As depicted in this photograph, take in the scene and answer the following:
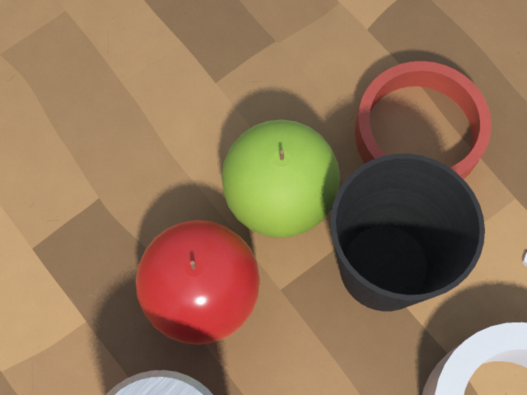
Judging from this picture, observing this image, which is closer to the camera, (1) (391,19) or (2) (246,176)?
(2) (246,176)

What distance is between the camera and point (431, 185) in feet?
1.648

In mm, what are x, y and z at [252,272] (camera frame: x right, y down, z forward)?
(-7, 46, 504)

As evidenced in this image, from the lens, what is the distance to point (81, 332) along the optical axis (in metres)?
0.545

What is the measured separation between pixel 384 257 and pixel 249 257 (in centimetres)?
10.3

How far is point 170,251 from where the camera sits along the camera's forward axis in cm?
49.3

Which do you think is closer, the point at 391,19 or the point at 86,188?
the point at 86,188

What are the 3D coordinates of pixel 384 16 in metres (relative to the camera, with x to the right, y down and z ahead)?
(0.091, -0.136, 0.624)

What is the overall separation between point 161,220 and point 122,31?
15.3cm

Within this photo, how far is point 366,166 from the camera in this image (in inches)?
19.00

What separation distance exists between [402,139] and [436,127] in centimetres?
2.7

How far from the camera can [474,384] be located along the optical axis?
0.534 meters

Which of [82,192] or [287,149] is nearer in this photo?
[287,149]

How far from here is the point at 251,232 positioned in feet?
1.863

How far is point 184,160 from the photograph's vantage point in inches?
23.04

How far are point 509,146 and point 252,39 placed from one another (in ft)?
0.664

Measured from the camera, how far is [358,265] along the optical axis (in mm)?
556

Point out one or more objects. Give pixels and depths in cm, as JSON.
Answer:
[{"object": "cup", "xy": [405, 231], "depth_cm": 56.3}]
